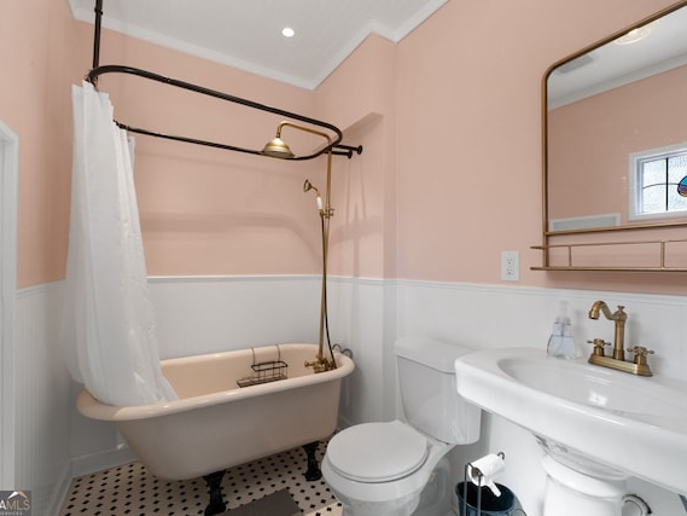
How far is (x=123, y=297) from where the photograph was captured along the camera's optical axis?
54.0 inches

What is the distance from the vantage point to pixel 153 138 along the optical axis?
2044 mm

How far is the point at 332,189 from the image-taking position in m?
2.50

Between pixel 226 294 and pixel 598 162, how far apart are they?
6.88 feet

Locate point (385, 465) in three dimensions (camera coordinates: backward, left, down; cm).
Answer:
(-121, -16, 77)

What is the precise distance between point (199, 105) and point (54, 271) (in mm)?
1324

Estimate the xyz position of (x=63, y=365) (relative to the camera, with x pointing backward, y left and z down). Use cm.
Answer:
(-170, 147, 56)

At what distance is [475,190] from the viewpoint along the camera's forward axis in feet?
5.08

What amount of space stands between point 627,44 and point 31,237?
2243mm

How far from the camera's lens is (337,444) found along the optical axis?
1.34 m

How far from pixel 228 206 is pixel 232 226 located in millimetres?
144

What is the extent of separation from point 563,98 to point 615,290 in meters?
0.72

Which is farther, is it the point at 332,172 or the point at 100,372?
the point at 332,172

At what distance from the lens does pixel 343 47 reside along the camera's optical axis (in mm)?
2158

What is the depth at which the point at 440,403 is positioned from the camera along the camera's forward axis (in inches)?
53.9

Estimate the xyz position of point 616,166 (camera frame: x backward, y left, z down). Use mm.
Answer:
(-1088, -906, -305)

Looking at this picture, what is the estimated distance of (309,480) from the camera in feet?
5.80

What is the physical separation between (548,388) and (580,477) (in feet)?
0.89

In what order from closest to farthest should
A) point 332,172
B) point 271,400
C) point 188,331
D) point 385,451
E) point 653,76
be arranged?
point 653,76, point 385,451, point 271,400, point 188,331, point 332,172

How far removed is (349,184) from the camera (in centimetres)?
230

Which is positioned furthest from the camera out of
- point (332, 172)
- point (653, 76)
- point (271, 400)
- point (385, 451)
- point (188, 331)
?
point (332, 172)

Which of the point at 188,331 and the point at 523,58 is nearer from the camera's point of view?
the point at 523,58
